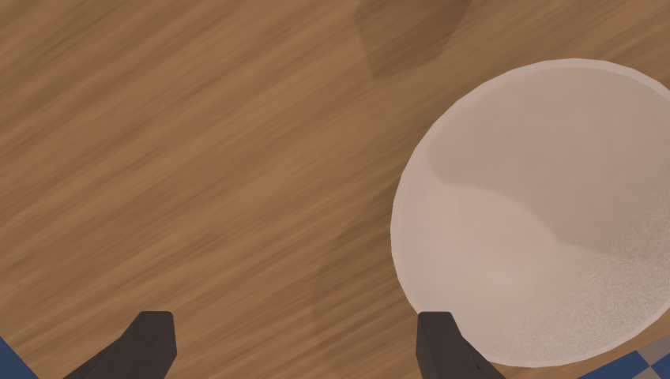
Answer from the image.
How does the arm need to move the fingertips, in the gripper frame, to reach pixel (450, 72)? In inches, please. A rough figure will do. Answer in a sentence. Relative to the gripper's fingertips, pixel (450, 72) is positioned 3 inches to the right, 3 inches up and 4 inches forward.
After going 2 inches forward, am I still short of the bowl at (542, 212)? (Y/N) Y
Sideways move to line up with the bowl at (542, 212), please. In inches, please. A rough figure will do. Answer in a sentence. The left/right displacement of the bowl at (542, 212) relative to the tool tip is 4 inches to the right.
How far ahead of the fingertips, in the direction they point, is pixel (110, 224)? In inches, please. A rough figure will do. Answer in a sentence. The forward offset of pixel (110, 224) from the gripper's fingertips along the gripper's axis is 4 inches.
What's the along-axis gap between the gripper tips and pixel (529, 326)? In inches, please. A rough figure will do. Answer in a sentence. Only counting the approach direction, pixel (529, 326) is forward of the fingertip plane by 3 inches.
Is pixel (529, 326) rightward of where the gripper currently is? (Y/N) Y
